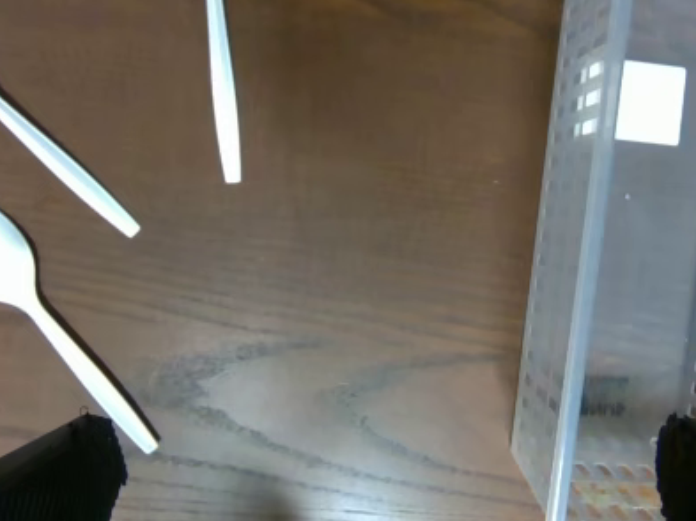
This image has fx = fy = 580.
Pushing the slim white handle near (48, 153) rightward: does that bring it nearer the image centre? Yes
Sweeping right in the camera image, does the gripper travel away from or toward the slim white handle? Away from
